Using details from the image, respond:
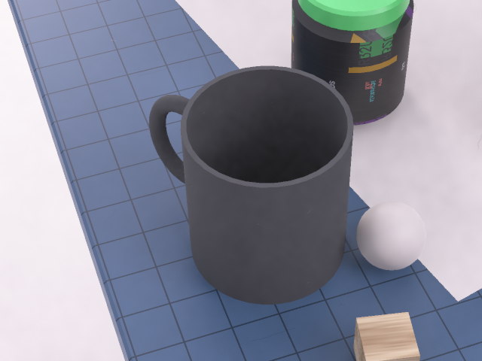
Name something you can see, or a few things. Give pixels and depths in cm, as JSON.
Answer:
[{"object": "mug", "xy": [262, 146], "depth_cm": 66.6}]

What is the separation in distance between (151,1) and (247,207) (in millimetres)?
296

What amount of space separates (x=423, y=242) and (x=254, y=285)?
9.9 cm

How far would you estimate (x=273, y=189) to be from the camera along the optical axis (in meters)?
0.56

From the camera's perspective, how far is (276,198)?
56.8cm

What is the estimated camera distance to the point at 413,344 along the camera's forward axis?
0.58m

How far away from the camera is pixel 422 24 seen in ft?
2.62

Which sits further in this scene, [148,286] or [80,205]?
[80,205]

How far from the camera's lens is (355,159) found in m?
0.71

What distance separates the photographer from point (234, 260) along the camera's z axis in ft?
2.00

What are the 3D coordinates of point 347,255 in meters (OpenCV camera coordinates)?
(0.063, 0.044, 0.658)

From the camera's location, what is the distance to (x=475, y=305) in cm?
63.1

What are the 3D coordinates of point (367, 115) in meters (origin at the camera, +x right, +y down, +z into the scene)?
(0.081, -0.042, 0.717)

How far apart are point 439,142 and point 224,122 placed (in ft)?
0.52

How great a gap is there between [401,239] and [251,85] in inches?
4.75

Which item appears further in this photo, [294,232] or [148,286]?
[148,286]

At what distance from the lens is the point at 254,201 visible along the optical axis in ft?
1.87
